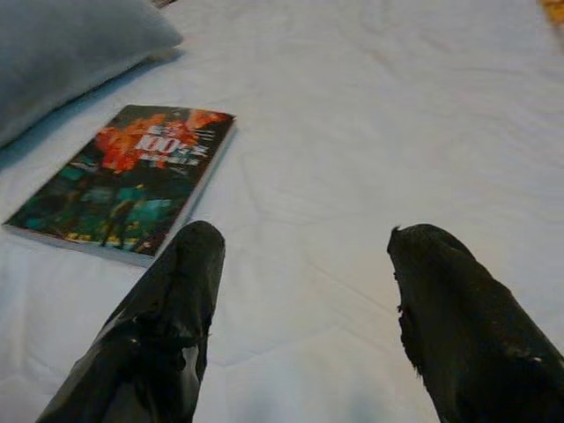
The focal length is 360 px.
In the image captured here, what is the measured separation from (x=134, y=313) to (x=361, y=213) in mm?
275

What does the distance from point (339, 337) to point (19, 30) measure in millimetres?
408

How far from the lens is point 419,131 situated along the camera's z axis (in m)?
0.407

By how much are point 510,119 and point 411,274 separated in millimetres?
433

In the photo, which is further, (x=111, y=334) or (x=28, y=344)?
(x=28, y=344)

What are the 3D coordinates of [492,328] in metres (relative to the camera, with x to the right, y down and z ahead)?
(0.036, 0.021, 0.061)

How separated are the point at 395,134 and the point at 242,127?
0.570ft

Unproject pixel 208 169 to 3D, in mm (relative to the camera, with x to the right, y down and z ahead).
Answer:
(-72, -37, 348)

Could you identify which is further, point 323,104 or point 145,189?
point 323,104

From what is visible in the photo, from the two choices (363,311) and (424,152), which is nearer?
(363,311)

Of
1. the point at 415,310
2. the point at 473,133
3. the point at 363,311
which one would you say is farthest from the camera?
the point at 473,133

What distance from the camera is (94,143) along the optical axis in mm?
376

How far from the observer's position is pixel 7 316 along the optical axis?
0.269 metres

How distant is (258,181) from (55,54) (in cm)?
25.9

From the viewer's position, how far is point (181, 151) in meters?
0.363

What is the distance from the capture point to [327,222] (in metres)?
0.315

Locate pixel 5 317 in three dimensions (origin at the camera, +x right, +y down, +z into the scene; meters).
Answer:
(-0.209, 0.083, 0.269)

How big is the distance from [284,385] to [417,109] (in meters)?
0.357

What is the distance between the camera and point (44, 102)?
1.269ft

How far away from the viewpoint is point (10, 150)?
374mm

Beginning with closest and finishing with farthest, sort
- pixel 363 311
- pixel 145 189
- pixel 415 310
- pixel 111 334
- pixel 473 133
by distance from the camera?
pixel 111 334 < pixel 415 310 < pixel 363 311 < pixel 145 189 < pixel 473 133

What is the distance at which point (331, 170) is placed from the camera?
360mm

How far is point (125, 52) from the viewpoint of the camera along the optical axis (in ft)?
1.511
